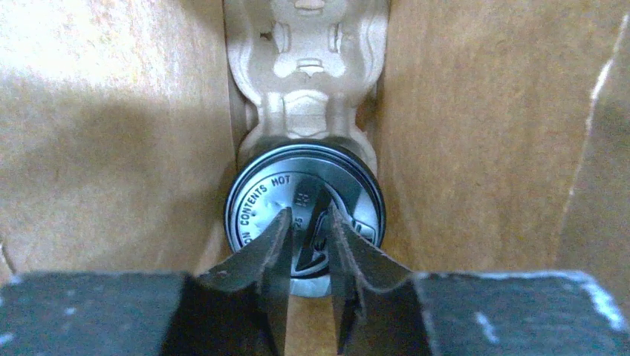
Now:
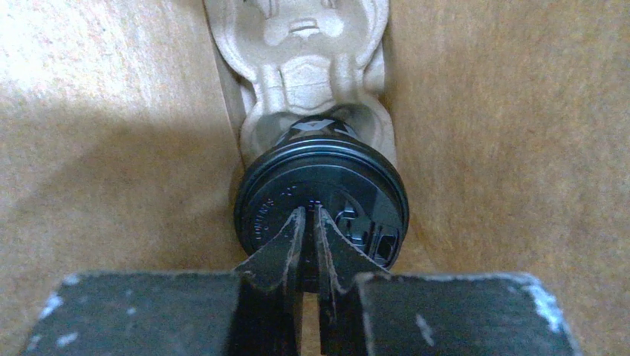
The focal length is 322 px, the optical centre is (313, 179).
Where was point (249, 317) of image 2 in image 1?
on the gripper
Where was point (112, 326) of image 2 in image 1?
on the gripper
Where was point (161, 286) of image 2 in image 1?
on the gripper
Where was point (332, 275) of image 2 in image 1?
on the gripper
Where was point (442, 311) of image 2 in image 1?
on the gripper
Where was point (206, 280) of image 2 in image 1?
on the gripper
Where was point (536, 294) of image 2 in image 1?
on the gripper
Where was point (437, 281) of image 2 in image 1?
on the gripper
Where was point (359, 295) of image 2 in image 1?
on the gripper
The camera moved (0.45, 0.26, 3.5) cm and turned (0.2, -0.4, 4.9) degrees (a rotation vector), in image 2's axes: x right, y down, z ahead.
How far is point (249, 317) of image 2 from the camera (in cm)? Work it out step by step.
Match in image 1: it moves with the camera, so can't triangulate
Depth ~ 3.4 cm
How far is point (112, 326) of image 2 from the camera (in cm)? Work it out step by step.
Match in image 1: it moves with the camera, so can't triangulate
Depth ~ 3.0 cm
